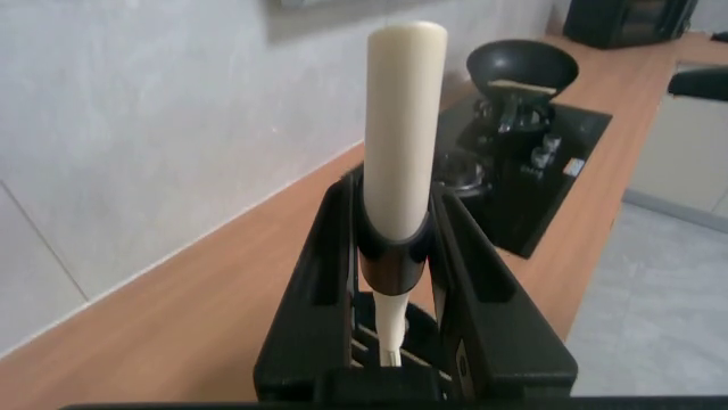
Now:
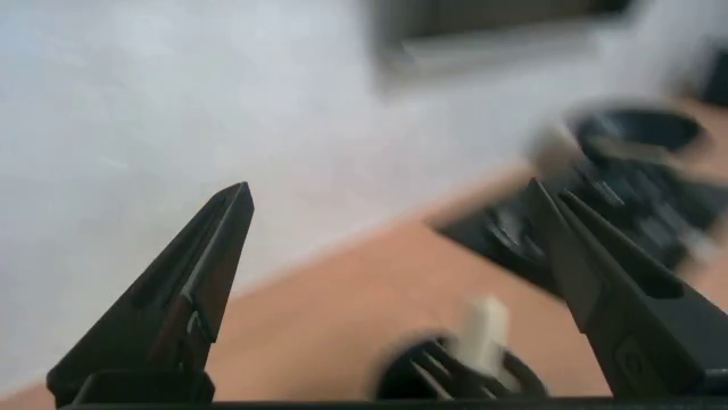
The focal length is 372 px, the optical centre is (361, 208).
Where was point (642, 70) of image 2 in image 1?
[520, 7]
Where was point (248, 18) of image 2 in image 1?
out of view
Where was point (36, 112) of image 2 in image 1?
out of view
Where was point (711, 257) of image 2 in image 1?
[584, 179]
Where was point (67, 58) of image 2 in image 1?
out of view
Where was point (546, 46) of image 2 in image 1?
out of view
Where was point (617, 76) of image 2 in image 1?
[499, 14]
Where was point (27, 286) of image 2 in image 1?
out of view
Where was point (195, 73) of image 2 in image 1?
out of view
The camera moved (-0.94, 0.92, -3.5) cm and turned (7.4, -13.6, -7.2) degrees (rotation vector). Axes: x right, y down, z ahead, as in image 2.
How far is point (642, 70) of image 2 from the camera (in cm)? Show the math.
Same point in image 1: (520, 7)
Lens distortion: small
Corrected for the turn = (520, 7) rotated by (-7.4, 13.6, 7.2) degrees = (649, 69)
Shift in x = 649 - 642 = 7 px, too small to triangulate
Depth ≈ 130.6 cm
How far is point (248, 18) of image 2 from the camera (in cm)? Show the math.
Same point in image 1: out of view, so can't triangulate
Depth ≈ 52.0 cm
